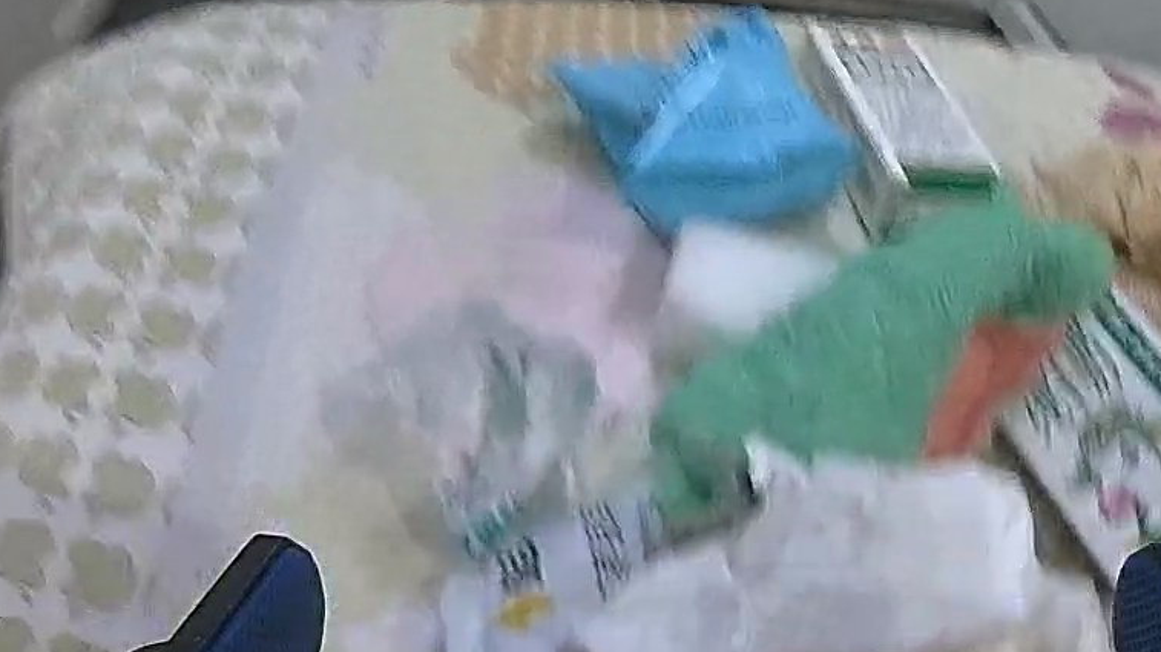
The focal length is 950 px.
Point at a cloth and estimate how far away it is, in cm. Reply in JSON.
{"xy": [855, 367], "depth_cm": 22.1}
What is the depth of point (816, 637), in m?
0.148
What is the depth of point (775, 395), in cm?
22.3
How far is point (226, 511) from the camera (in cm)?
20.9
